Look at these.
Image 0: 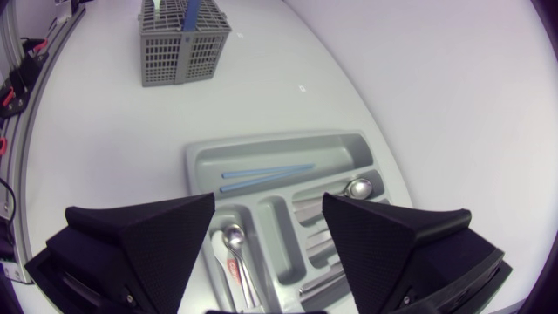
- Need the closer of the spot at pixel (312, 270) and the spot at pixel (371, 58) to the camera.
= spot at pixel (312, 270)
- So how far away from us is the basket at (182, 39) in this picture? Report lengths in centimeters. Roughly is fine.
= 24
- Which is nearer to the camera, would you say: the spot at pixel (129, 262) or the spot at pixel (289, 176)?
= spot at pixel (129, 262)
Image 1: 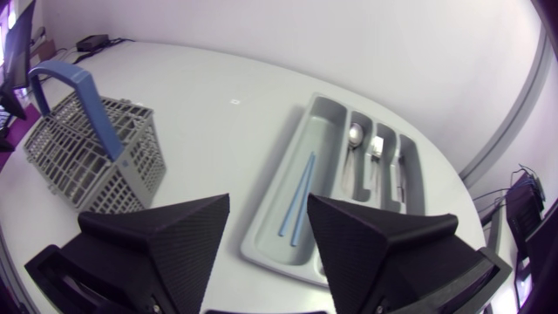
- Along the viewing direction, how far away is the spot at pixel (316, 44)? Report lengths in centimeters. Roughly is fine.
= 55
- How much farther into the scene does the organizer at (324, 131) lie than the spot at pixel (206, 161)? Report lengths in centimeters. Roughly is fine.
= 11
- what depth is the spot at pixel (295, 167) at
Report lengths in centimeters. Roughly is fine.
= 34
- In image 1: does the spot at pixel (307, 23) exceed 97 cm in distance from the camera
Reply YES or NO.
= NO
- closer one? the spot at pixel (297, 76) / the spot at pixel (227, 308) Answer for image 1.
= spot at pixel (227, 308)
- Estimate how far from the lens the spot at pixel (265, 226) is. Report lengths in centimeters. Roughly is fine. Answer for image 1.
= 26
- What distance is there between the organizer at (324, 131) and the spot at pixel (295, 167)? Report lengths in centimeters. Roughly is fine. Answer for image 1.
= 13
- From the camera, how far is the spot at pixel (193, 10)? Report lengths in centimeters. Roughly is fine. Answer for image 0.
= 20
